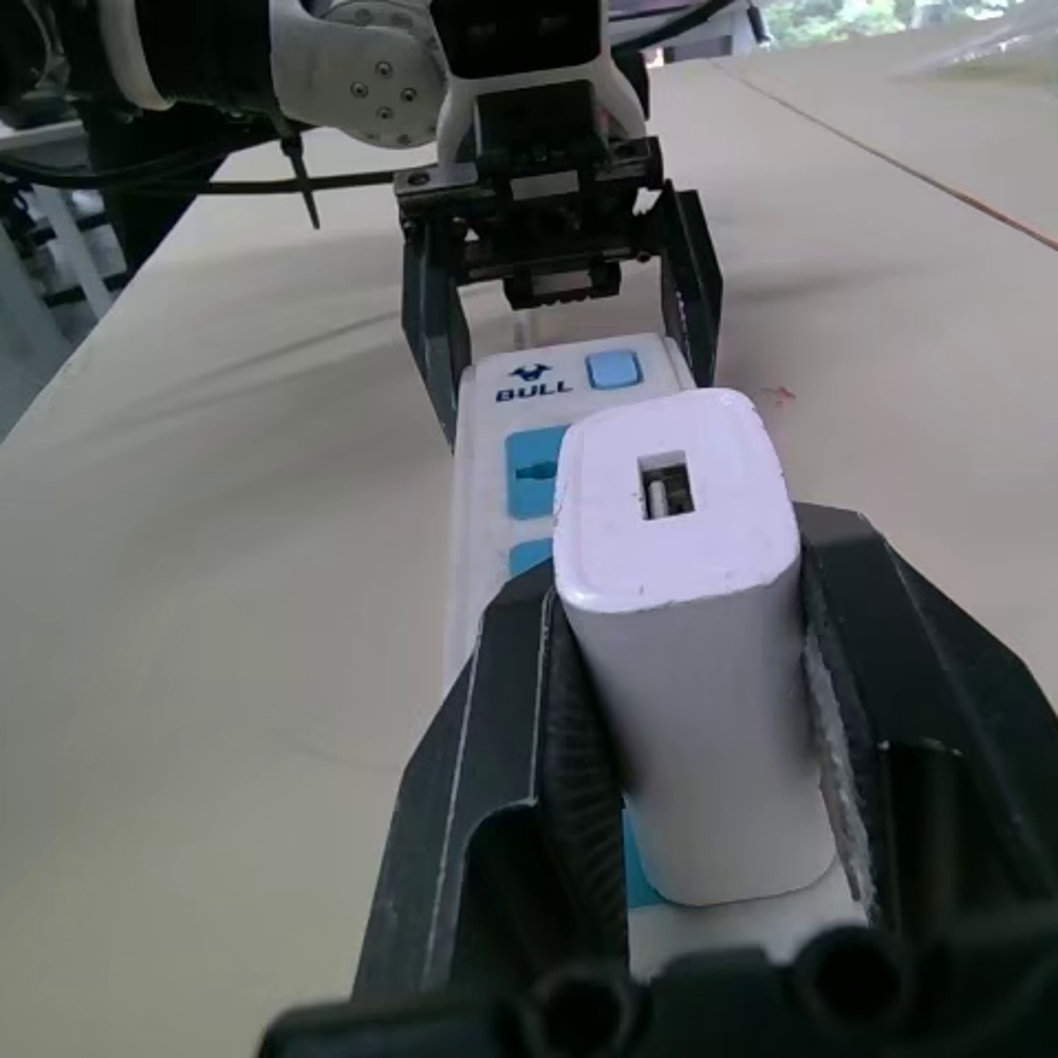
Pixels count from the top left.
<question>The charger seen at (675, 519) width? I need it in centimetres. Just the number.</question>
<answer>1.9</answer>
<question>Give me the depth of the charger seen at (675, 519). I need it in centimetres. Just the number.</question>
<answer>8.1</answer>
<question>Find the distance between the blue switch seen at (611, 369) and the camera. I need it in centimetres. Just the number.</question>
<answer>20.6</answer>
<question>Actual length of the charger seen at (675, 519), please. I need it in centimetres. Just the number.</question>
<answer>5.7</answer>
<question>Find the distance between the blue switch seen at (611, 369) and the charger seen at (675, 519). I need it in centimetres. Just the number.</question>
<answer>13.1</answer>
